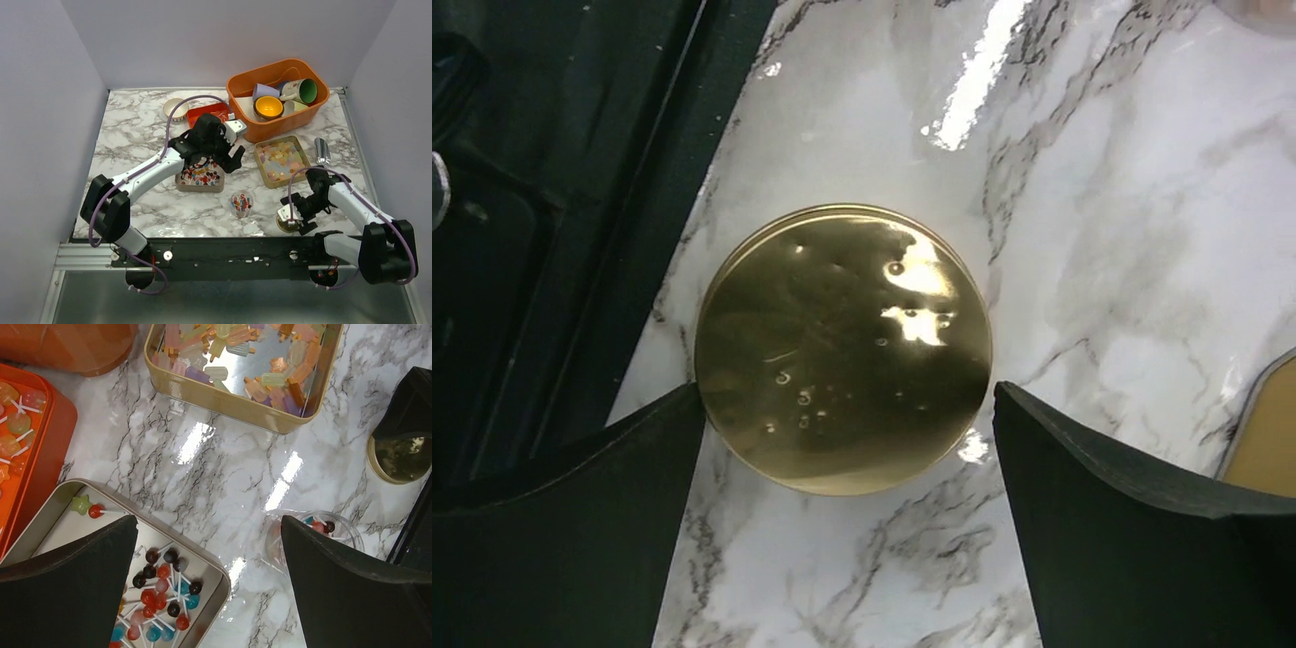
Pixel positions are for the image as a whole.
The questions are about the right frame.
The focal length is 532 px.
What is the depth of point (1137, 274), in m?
0.160
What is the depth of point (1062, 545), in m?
0.097
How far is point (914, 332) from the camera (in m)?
0.141
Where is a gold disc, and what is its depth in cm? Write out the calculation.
Position in the image: (844, 349)
Endpoints: (705, 404), (979, 295)
Size in pixels = sqrt((979 - 705)^2 + (404 - 295)^2) = 295 px
Physical size ≈ 7.9 cm
Depth = focal length * physical size / size in pixels = 532 * 7.9 / 295 = 14.2 cm
